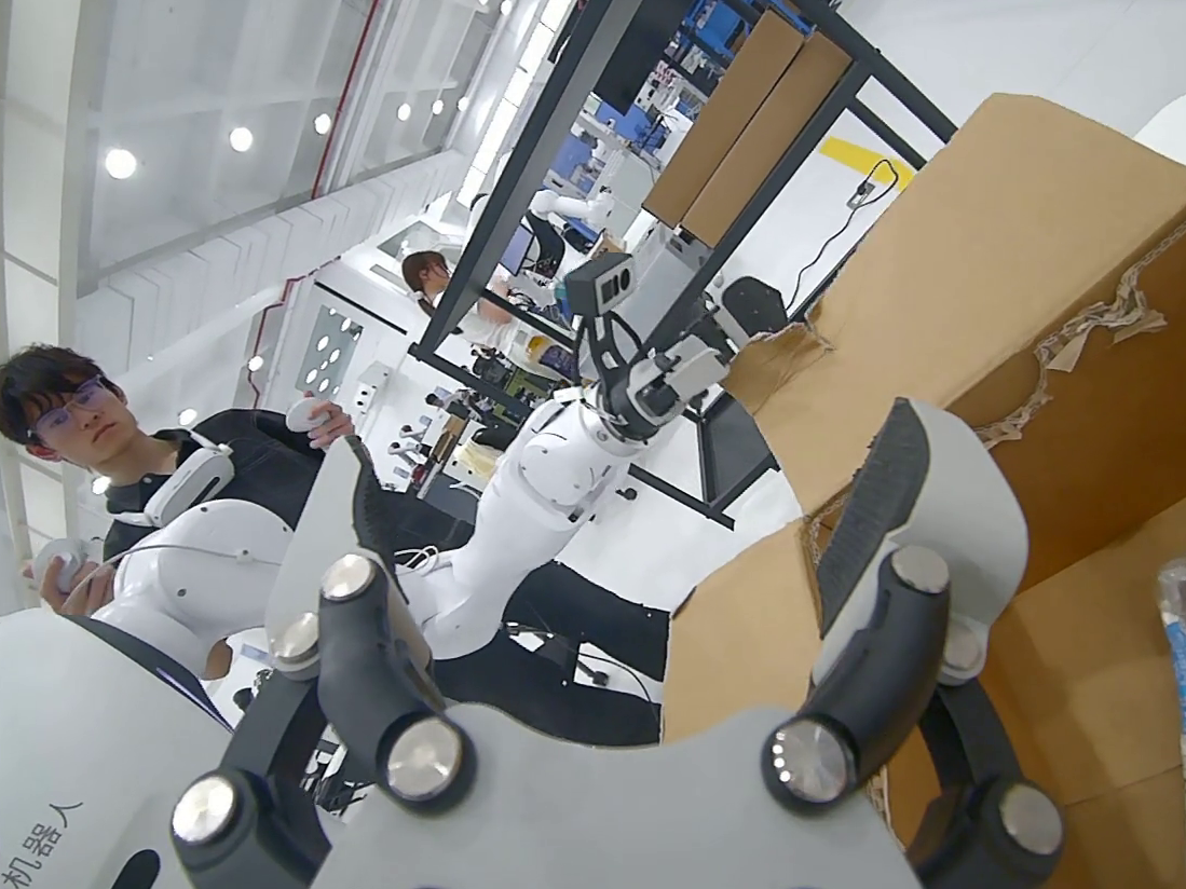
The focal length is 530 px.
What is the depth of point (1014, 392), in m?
0.249
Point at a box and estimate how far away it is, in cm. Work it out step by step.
Position in the image: (774, 39)
Edges: (657, 218), (787, 22)
Apparent size = √((787 − 657)² + (218 − 22)²) = 235 px
Real size ≈ 30.1 cm
Distance = focal length × real size ÷ apparent size = 530 × 30.1 ÷ 235 = 67.9 cm
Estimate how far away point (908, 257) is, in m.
0.285
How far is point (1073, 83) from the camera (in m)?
1.278
